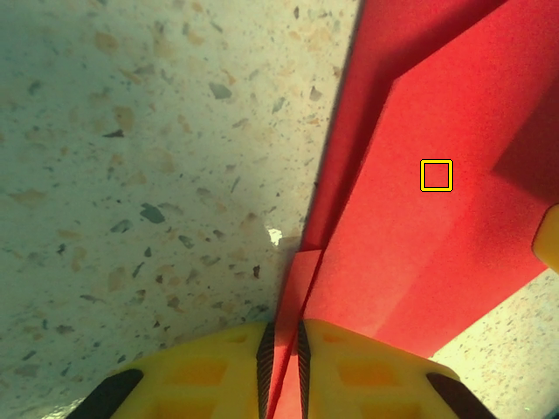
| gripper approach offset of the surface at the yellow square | 2.7 centimetres |
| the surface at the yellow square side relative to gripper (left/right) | Right |
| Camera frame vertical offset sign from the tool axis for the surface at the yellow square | Up |
